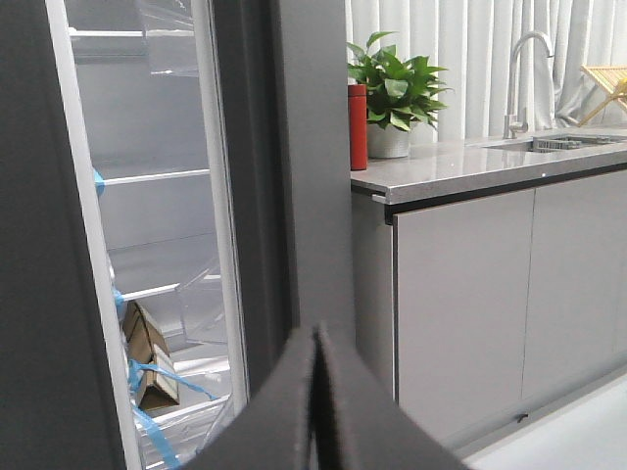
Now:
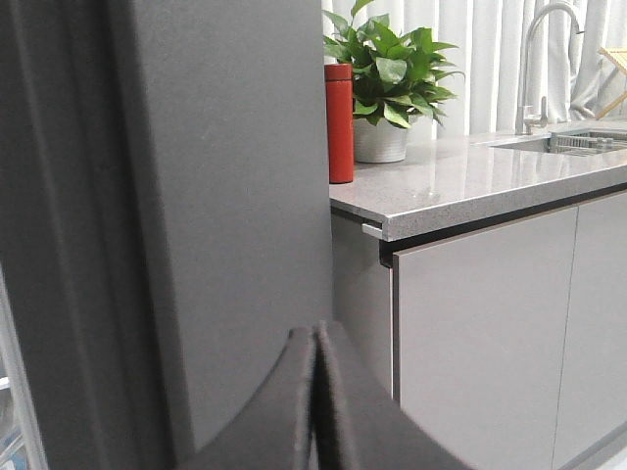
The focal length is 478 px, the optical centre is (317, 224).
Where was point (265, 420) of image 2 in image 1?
on the gripper
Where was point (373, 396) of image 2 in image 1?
on the gripper
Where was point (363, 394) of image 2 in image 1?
on the gripper
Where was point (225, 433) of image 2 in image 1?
on the gripper
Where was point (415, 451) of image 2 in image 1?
on the gripper
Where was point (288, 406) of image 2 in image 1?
on the gripper
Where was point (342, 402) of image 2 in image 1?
on the gripper
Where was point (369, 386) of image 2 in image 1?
on the gripper
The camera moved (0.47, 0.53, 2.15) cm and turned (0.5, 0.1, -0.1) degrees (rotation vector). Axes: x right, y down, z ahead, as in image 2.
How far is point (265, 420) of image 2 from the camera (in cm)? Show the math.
Same point in image 1: it moves with the camera, so can't triangulate
Estimated depth ≈ 7.4 cm
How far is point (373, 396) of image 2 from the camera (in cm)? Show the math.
Same point in image 1: it moves with the camera, so can't triangulate
Estimated depth ≈ 8.1 cm
